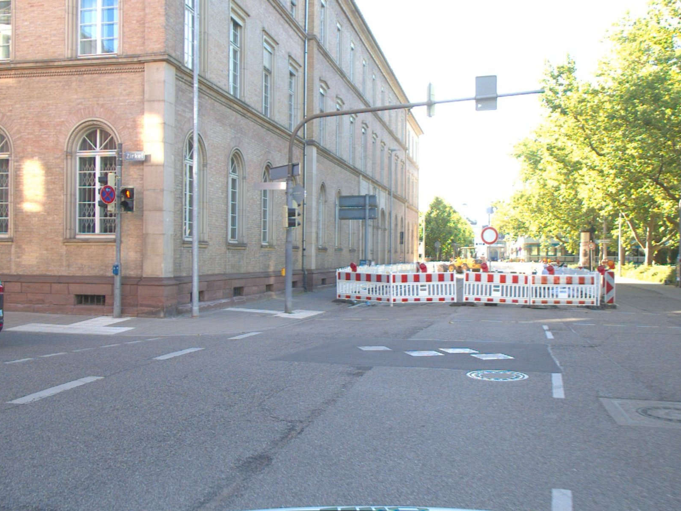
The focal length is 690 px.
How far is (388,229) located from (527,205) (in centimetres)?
3136

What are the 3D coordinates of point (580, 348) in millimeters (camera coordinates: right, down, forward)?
(3978, 1464, 11406)

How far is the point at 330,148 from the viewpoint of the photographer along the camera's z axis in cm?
3165

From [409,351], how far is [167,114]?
8.91m

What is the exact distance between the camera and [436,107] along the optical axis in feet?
61.9

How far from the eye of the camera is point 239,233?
21845 millimetres

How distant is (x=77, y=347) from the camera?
11.4 meters

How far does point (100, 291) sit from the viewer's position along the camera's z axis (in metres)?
16.8

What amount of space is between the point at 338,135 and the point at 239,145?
13.6 meters

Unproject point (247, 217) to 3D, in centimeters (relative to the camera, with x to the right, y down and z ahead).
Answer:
(-299, -116, 2202)

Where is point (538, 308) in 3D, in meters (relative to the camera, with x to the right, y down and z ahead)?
(6.17, 1.56, 21.48)

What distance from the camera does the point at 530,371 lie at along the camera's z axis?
9.07m

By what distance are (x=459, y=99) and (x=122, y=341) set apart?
10775mm

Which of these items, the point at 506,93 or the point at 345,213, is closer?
the point at 506,93

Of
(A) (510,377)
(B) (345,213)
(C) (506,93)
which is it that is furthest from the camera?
(B) (345,213)

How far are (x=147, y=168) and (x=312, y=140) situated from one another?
41.5 ft

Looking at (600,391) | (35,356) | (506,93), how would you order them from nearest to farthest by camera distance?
(600,391) < (35,356) < (506,93)

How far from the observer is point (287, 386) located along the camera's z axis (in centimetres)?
794

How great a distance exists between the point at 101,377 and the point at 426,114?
42.0 ft

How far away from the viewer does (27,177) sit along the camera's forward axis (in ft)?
56.4

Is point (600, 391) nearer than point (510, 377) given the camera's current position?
Yes

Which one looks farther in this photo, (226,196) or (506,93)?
(226,196)

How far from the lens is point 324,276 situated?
3041cm
